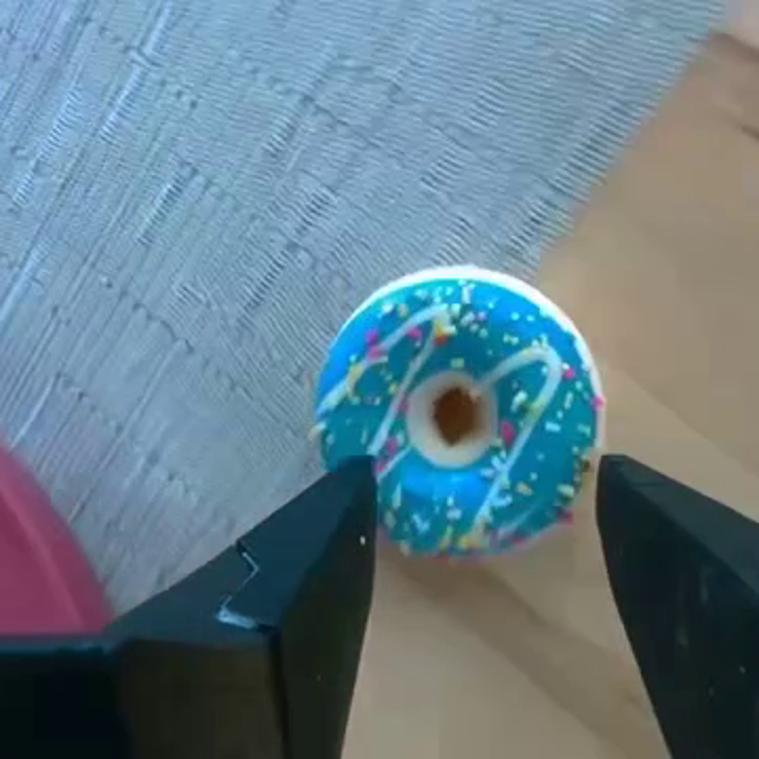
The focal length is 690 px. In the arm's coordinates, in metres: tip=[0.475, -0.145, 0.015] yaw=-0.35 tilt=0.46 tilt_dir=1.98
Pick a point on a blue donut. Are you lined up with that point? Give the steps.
Blue donut: at (460, 439)
Where the gripper would land: (502, 497)
Error right in the picture ≈ -0.008 m
Error up in the picture ≈ 0.008 m
Picture right, in the arm's axes = (cos(yaw), sin(yaw)) = (cos(-0.35), sin(-0.35)) = (0.939, -0.343)
Picture up, in the arm's axes = (-sin(yaw), cos(yaw)) = (0.343, 0.939)
Move = error right * picture right + error up * picture up = -0.008 * (0.939, -0.343) + 0.008 * (0.343, 0.939) = (-0.005, 0.010) m
Goal = tip + move = (0.475, -0.145) + (-0.005, 0.010) = (0.470, -0.135) m
Length of the move = sqrt((-0.005)^2 + 0.010^2) = 0.011 m
Lined up (within 0.02 m)? 0.011 < 0.02, so yes
